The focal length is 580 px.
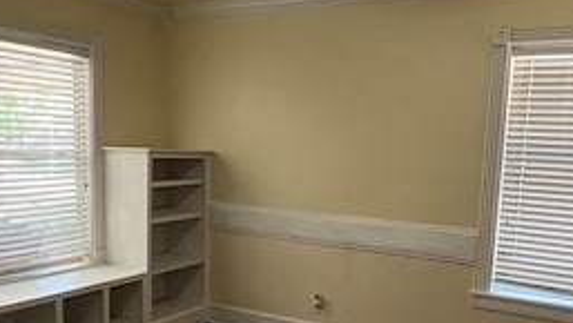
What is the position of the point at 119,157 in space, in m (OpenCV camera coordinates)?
(-1.12, -0.01, 4.09)

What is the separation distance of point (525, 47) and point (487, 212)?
3.13 ft

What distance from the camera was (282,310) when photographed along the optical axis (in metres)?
4.18

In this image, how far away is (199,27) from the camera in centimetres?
451

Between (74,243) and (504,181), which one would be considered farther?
(74,243)

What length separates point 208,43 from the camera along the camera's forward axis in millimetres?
4471

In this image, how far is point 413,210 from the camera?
3648mm

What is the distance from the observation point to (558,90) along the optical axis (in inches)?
127

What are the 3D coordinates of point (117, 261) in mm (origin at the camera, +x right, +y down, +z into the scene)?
(-1174, 725, 4118)

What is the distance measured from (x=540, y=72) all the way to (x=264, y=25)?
6.21 feet

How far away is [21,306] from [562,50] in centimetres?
326

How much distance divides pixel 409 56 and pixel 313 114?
0.76m

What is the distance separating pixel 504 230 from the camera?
337 centimetres

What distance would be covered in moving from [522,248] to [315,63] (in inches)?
70.8

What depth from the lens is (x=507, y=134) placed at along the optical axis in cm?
336

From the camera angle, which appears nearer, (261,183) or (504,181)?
(504,181)

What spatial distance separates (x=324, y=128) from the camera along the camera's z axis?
3994 mm

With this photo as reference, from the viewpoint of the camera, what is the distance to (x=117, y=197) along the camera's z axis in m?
4.11

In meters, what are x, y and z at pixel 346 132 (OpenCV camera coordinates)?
(0.42, -0.17, 3.90)

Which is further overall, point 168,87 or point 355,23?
point 168,87

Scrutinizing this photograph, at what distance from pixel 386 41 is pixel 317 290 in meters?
1.74
